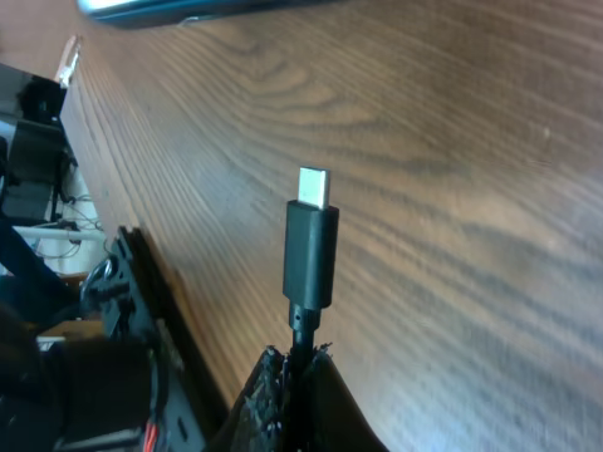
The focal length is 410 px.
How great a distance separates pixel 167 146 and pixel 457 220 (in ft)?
0.94

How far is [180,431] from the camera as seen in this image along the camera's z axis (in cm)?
25.6

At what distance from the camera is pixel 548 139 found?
0.489ft

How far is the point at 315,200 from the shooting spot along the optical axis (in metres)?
0.08

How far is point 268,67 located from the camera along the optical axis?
0.28 metres

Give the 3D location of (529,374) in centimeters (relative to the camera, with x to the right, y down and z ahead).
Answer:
(8.3, 5.4, 14.5)

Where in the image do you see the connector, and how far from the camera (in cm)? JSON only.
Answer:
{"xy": [310, 245], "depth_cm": 8.3}

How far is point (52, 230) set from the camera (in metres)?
2.64

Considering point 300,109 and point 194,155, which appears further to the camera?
point 194,155

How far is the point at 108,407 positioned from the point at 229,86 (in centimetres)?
23.4

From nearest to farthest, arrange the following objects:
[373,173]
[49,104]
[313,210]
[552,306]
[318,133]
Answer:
[313,210], [552,306], [373,173], [318,133], [49,104]

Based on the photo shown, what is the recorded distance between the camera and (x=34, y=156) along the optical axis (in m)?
2.93

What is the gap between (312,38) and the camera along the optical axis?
0.25 meters

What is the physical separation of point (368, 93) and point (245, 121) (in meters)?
0.11

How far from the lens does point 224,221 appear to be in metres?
0.29

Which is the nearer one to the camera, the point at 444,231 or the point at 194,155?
the point at 444,231

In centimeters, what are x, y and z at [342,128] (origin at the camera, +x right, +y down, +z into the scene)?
(2.3, -5.3, 22.3)

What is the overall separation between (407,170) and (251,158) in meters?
0.12
